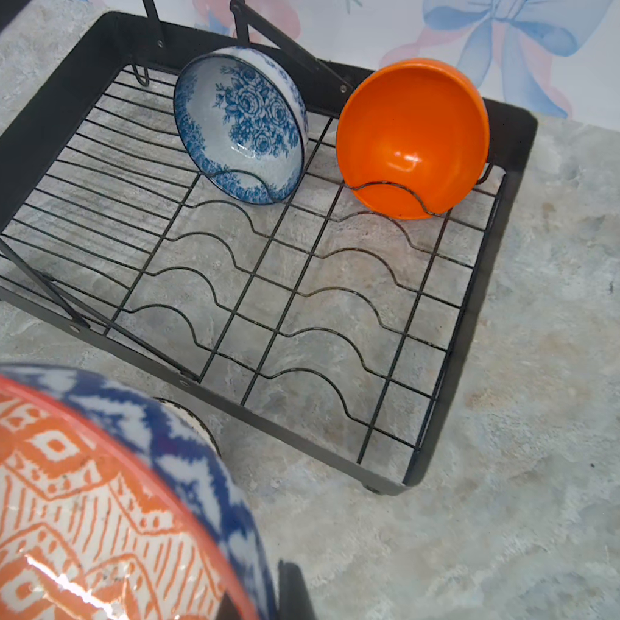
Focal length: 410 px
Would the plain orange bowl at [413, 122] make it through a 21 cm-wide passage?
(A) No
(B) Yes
B

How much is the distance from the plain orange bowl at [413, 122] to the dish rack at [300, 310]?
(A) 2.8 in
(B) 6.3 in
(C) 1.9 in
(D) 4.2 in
B

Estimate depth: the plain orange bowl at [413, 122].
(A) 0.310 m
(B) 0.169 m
A

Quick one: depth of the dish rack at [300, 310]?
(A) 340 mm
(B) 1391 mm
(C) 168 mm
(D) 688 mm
A

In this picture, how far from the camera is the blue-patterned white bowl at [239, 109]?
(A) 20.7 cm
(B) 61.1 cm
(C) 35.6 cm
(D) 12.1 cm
C

